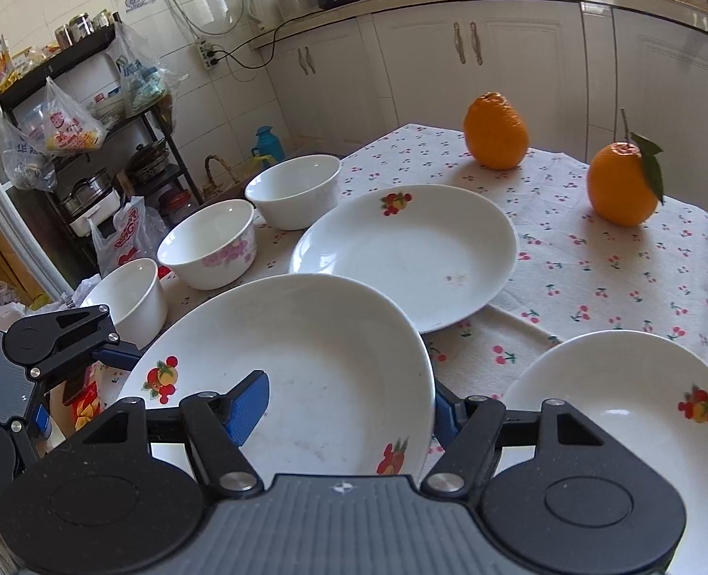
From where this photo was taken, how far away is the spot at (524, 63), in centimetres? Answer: 77.7 cm or so.
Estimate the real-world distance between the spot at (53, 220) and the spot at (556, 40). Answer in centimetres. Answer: About 191.4 cm.
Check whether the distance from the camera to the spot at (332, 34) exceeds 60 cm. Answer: yes
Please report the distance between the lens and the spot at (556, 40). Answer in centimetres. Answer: About 65.1 cm.
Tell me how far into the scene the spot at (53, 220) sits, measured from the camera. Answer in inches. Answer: 42.5 in.
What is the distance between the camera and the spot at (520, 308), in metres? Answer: About 0.242 m.
